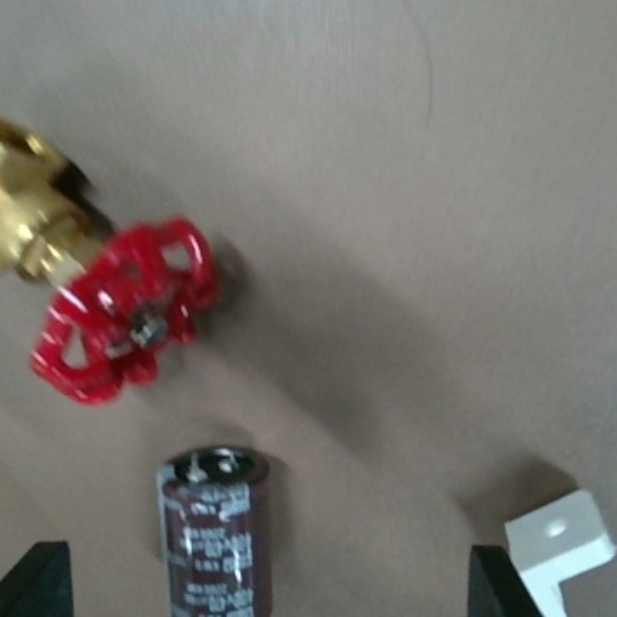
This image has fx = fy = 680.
**Question:** Is the red-handled brass valve @ (124, 311) positioned to the left or right of the gripper in this frame?
**Answer:** left

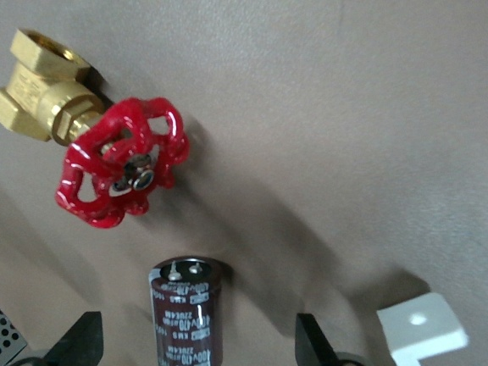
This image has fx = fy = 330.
**Question:** Is the red handwheel @ (120, 160) positioned to the left or right of the gripper in this frame?
**Answer:** left

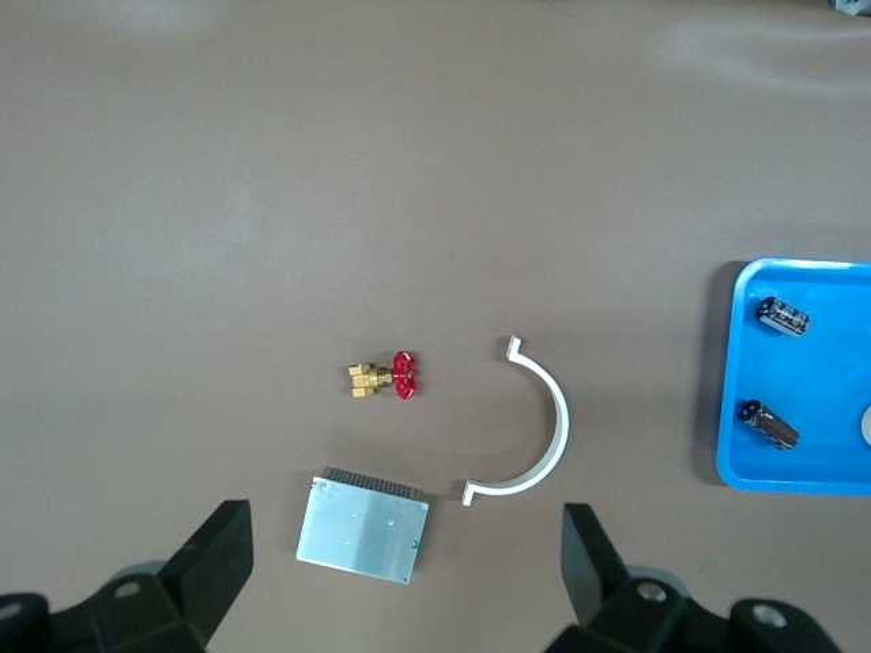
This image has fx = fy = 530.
**Question:** Is the metal box @ (364, 527) positioned to the left or right of the gripper in this frame?
**Answer:** left

